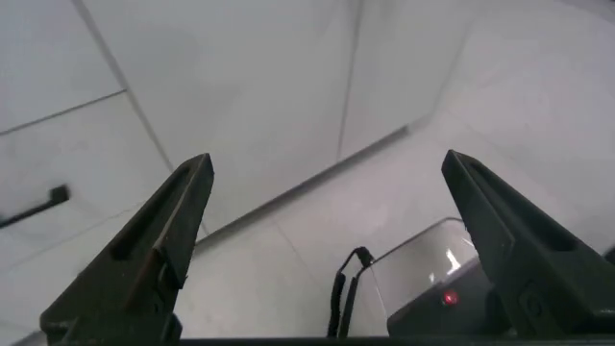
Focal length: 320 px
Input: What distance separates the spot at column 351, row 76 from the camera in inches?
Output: 26.2
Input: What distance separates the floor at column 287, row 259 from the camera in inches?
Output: 33.5
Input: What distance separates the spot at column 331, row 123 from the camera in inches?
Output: 29.5
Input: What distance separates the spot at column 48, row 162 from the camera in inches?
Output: 16.2
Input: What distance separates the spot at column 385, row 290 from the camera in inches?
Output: 22.9
